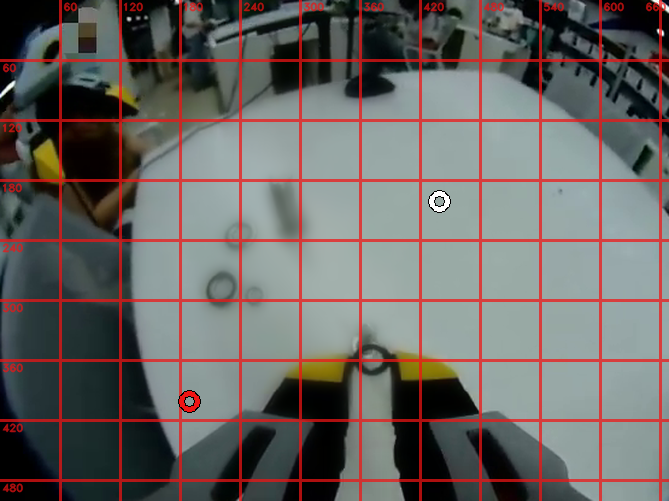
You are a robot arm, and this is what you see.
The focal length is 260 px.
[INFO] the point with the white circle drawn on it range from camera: 27.1 cm
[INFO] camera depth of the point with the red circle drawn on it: 16.6 cm
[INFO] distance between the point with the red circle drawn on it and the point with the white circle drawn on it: 32.8 cm
